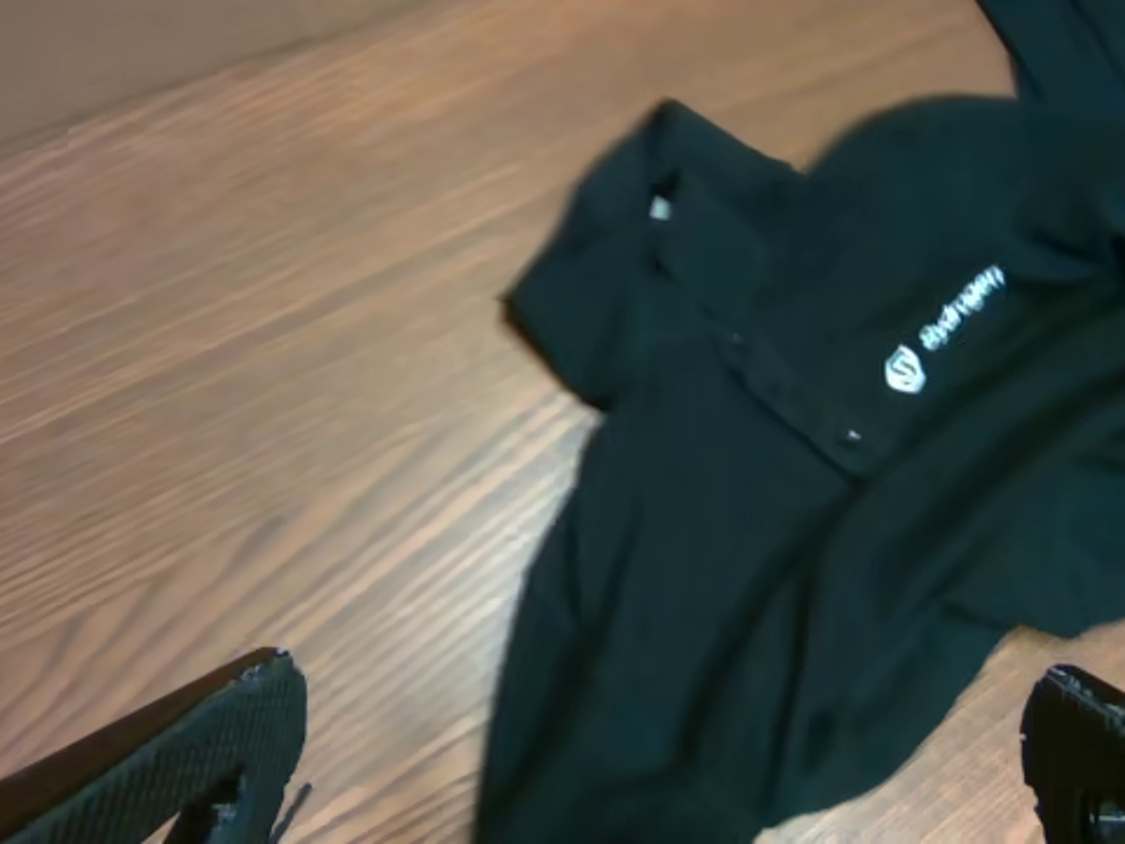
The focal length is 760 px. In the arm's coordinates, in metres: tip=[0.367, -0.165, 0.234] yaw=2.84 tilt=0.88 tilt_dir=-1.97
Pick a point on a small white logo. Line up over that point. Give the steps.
Small white logo: at (905, 366)
Going straight down, the gripper lands at: (600, 736)
Error right in the picture ≈ 0.149 m
Error up in the picture ≈ 0.179 m
Picture right, in the arm's axes = (cos(yaw), sin(yaw)) = (cos(2.84), sin(2.84)) = (-0.955, 0.297)
Picture up, in the arm's axes = (-sin(yaw), cos(yaw)) = (-0.297, -0.955)
Move = error right × picture right + error up × picture up = 0.149 × (-0.955, 0.297) + 0.179 × (-0.297, -0.955) = (-0.195, -0.127) m
Goal = tip + move = (0.367, -0.165) + (-0.195, -0.127) = (0.172, -0.292) m
Length of the move = √((-0.195)² + (-0.127)²) = 0.233 m
Lined up already (within 0.02 m)? 0.233 ≥ 0.02, so no
